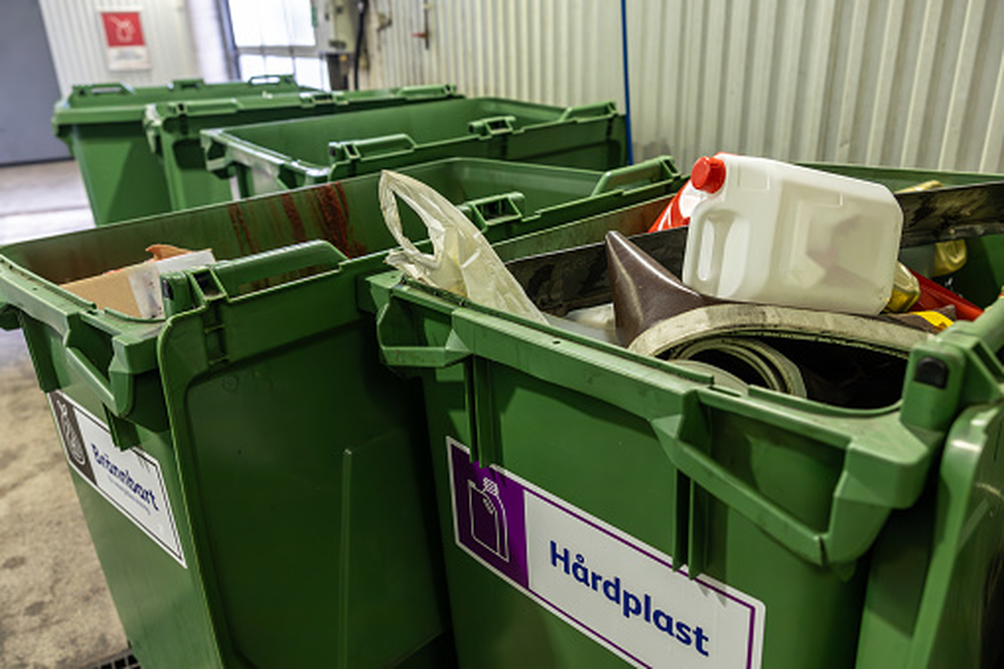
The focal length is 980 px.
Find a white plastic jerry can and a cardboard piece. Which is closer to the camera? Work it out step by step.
White plastic jerry can: pixel (791, 235), depth ≈ 131.2 cm
Cardboard piece: pixel (137, 285), depth ≈ 167.6 cm
Compare the depths: 131.2 < 167.6
Closer: white plastic jerry can
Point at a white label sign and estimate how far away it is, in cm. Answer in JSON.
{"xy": [117, 472], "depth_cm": 164.0}
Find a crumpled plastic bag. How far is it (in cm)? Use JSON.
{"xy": [450, 249], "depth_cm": 146.2}
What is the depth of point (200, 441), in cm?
142.4
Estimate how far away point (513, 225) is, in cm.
169.8
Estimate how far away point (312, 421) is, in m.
1.546
